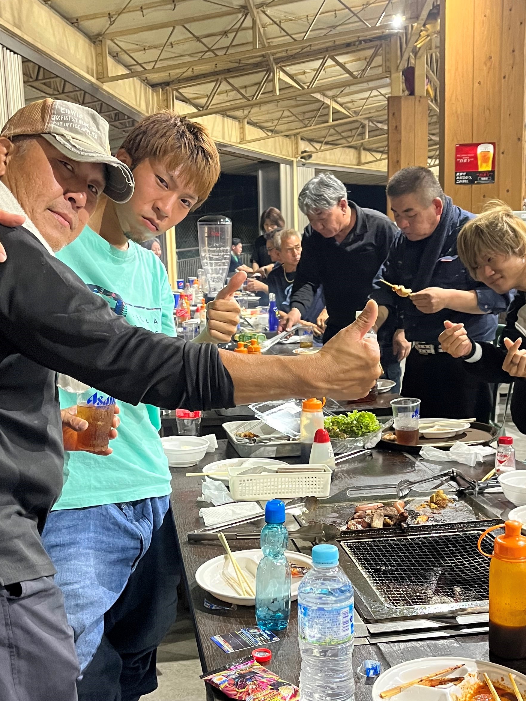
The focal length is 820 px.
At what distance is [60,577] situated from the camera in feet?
5.88

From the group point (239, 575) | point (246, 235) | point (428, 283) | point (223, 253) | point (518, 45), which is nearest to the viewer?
point (239, 575)

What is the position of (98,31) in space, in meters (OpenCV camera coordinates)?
(-1.84, -3.56, 9.38)

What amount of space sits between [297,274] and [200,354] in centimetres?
404

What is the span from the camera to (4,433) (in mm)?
1401

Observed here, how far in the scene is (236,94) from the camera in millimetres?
13976

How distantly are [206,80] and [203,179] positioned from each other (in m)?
10.6

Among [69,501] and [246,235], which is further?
[246,235]

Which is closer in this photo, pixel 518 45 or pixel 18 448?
pixel 18 448

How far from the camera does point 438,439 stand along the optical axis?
117 inches

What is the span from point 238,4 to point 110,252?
7.92 m

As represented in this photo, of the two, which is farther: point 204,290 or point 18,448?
point 204,290

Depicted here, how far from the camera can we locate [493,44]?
5705mm

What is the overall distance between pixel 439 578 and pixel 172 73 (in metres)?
10.9

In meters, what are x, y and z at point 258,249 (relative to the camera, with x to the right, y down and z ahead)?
(-0.05, -1.12, 9.23)

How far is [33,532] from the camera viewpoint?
1434 millimetres

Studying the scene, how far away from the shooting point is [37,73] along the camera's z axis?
346 inches

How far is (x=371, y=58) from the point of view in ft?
43.4

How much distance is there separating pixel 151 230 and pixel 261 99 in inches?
451

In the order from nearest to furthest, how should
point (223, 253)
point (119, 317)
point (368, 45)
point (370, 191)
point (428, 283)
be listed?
point (119, 317)
point (428, 283)
point (223, 253)
point (368, 45)
point (370, 191)

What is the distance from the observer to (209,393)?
1.41 meters

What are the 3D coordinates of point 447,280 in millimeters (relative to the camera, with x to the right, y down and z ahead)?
(962, -361, 4250)

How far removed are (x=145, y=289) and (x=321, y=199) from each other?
2.62m
